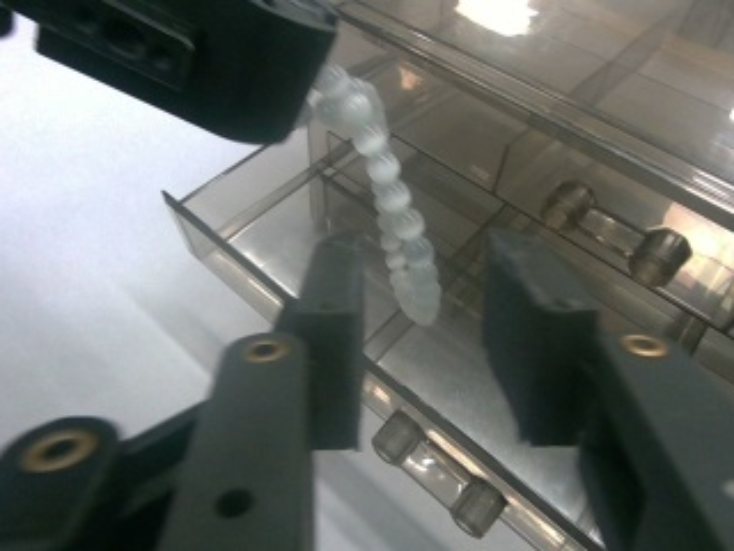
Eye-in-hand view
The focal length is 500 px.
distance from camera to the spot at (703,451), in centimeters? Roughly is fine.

5 cm

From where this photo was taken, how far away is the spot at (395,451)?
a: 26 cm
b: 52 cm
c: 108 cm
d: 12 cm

d: 12 cm

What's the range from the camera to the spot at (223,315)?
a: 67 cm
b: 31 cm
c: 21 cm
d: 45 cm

c: 21 cm

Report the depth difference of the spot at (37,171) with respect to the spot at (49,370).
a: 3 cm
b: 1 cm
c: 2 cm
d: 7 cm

d: 7 cm

